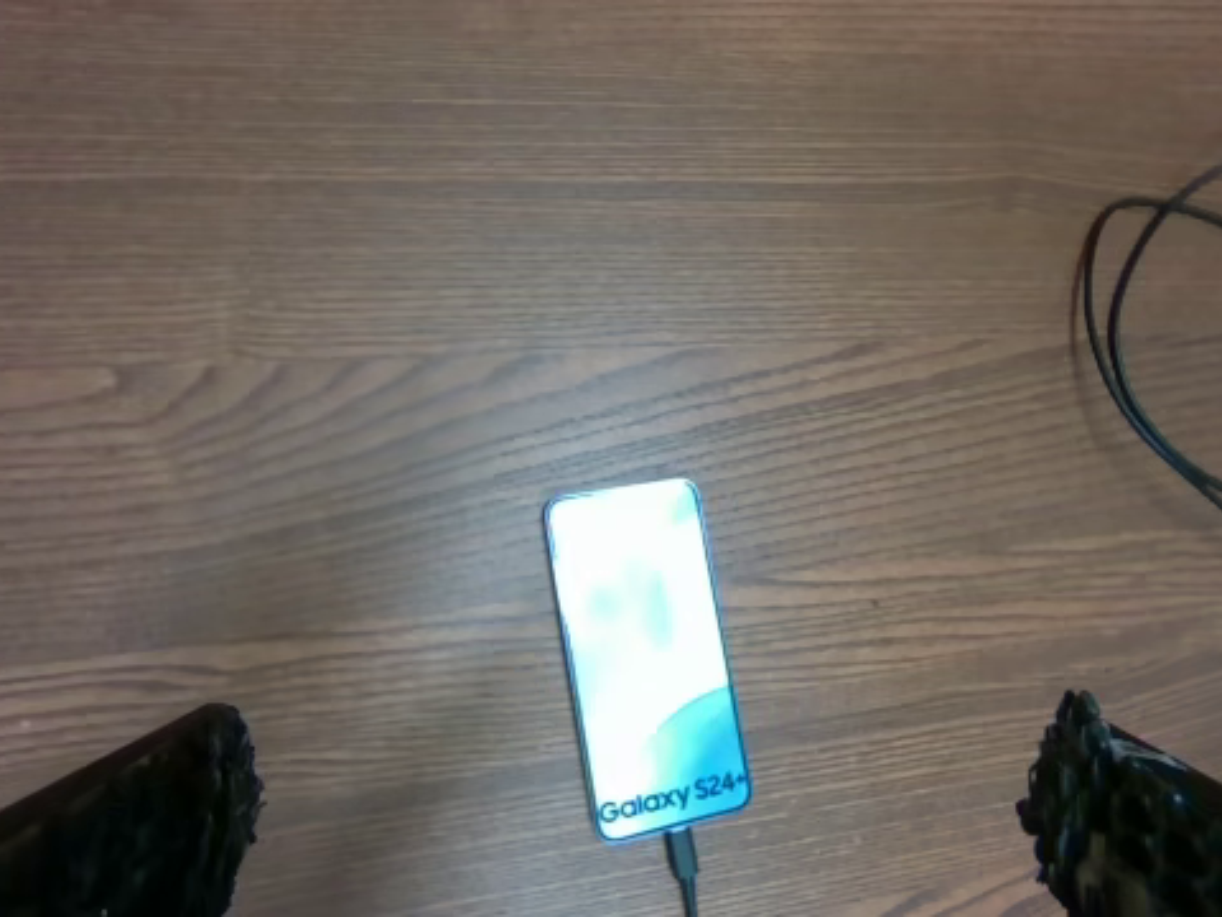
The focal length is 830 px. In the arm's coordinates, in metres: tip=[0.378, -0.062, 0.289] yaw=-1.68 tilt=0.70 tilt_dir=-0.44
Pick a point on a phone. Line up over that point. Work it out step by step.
Phone: at (637, 597)
Going straight down, the gripper lands at: (481, 660)
Gap right in the image: about 0.070 m
Gap up in the image: about 0.030 m
Image right, in the arm's axes = (cos(yaw), sin(yaw)) = (cos(-1.68), sin(-1.68)) = (-0.109, -0.994)
Image up, in the arm's axes = (-sin(yaw), cos(yaw)) = (0.994, -0.109)
Move = gap right * image right + gap up * image up = 0.070 * (-0.109, -0.994) + 0.030 * (0.994, -0.109) = (0.022, -0.073) m
Goal = tip + move = (0.378, -0.062) + (0.022, -0.073) = (0.400, -0.135) m
Distance to move = sqrt(0.022^2 + (-0.073)^2) = 0.076 m
Lined up to begin with (within 0.02 m)? 0.076 >= 0.02, so no
